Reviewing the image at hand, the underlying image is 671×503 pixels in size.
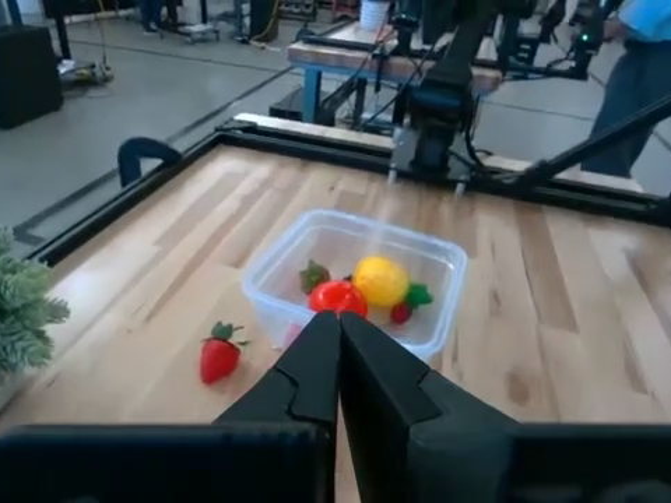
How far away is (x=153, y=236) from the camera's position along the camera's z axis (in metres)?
0.529

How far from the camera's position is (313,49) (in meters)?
1.759

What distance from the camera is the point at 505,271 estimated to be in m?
0.557

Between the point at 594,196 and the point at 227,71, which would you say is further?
the point at 227,71

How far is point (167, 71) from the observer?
166.27 inches

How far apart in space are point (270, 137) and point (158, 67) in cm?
416.6

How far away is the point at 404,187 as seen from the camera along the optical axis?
728mm

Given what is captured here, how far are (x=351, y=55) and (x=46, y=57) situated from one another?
2.541 meters

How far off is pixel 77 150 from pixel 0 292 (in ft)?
9.518

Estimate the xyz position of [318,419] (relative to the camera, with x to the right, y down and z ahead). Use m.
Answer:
(-0.002, 0.022, 0.058)

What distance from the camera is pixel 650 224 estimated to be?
28.14 inches

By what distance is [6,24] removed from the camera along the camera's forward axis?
308.5cm

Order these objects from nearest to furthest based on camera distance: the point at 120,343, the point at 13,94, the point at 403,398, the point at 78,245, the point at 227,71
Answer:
the point at 403,398 < the point at 120,343 < the point at 78,245 < the point at 13,94 < the point at 227,71

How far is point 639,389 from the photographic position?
0.418m

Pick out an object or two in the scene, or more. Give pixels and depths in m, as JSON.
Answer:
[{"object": "strawberry", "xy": [220, 355], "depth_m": 0.358}]

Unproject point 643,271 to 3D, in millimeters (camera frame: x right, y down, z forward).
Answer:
(388, 26, 595)

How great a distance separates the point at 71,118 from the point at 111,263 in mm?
3293

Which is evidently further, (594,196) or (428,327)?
(594,196)
